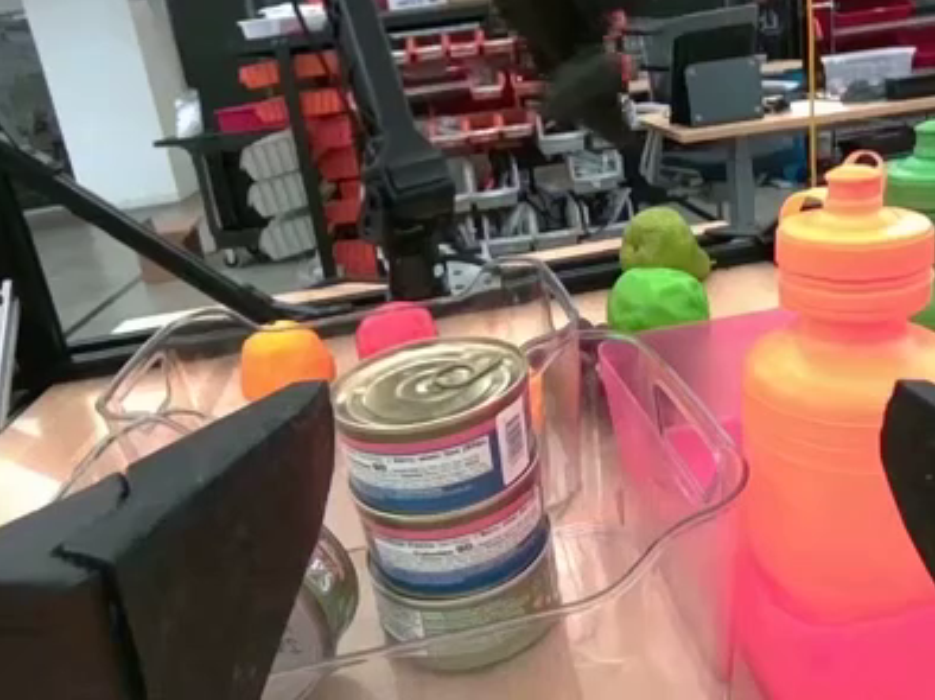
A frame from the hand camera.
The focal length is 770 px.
Along the approach direction, how far is the can at 428,402 past the fingertips? Reply in plain English.

Looks like 0.176 m.

How far do I shift left or right to line up with the can at 428,402? Reply in plain English.

Approximately 0.053 m left.

